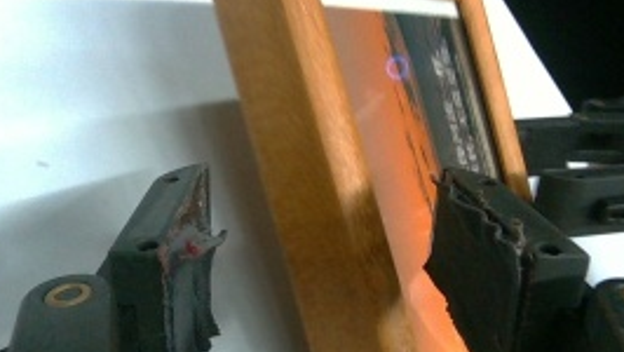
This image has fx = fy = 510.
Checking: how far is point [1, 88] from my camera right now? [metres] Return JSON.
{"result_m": 0.109}
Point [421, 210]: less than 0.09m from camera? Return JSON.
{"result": false}
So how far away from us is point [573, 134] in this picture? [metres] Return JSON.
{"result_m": 0.224}
